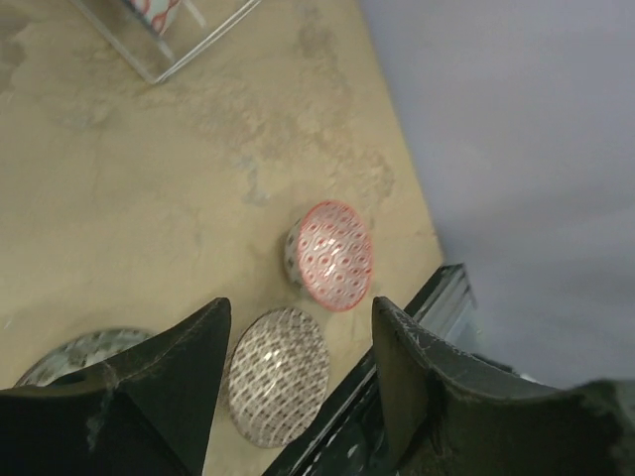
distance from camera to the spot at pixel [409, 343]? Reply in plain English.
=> Somewhere near 0.096 m.
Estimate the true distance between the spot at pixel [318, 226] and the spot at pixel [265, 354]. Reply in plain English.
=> Best guess: 0.164 m.
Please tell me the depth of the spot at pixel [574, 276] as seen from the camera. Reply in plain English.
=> The depth is 0.644 m.
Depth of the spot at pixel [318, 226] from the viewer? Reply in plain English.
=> That's 0.448 m.
